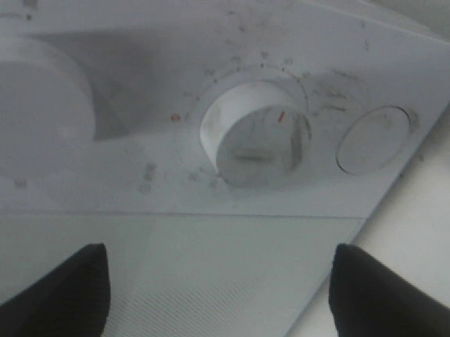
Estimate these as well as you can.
sideways and up-down TCP shift to the round button: 2.7 in to the right, 1.0 in up
side shift to align with the white dial: 0.5 in to the right
lens-to-white dial distance: 5.0 in
forward reach from fingertips to the round button: 2.4 in
